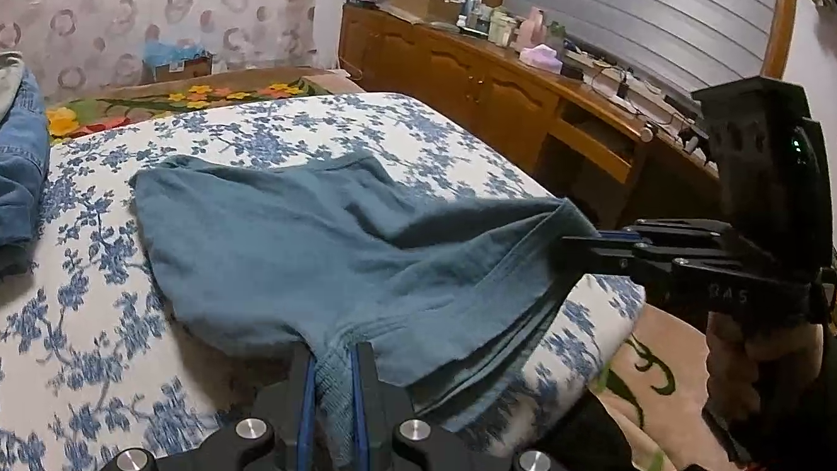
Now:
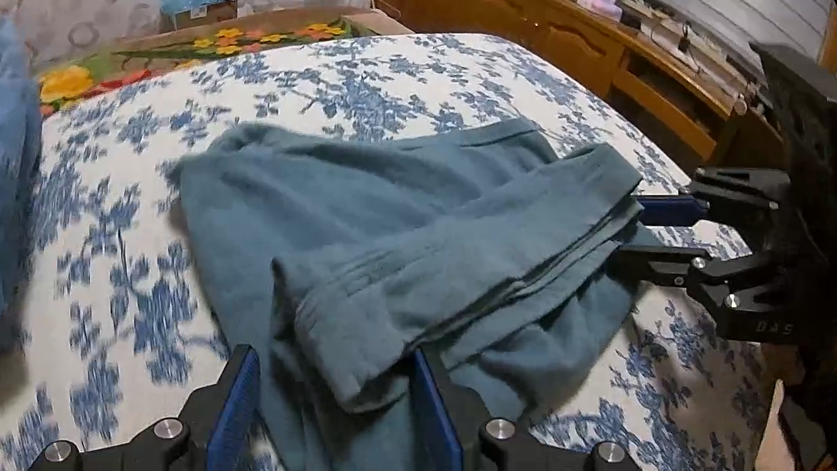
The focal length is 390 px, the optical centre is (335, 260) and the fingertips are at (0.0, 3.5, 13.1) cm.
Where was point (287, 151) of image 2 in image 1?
[198, 170]
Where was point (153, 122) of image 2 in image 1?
[125, 154]
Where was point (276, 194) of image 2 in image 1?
[186, 193]
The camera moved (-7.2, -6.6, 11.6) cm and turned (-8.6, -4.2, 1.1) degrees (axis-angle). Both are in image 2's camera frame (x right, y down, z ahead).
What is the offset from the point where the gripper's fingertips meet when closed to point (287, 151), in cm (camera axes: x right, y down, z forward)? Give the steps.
Same point in image 1: (198, 170)
Lens distortion: too large to triangulate
Estimated depth ≈ 18.9 cm
Right of the camera ≈ -2.4 cm
Down from the camera ≈ -5.5 cm
Offset = (right, down, depth) - fingertips = (-2.4, -5.5, 18.9) - (0.0, 3.5, 13.1) = (-2.4, -9.0, 5.8) cm
Would the fingertips close on that exact spot? no
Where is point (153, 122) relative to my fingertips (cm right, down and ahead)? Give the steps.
Same point in image 1: (125, 154)
Lens distortion: too large to triangulate
Estimated depth ≈ 24.8 cm
Right of the camera ≈ -13.2 cm
Down from the camera ≈ -10.1 cm
Offset = (right, down, depth) - fingertips = (-13.2, -10.1, 24.8) - (0.0, 3.5, 13.1) = (-13.2, -13.6, 11.7) cm
Would the fingertips close on that exact spot? no
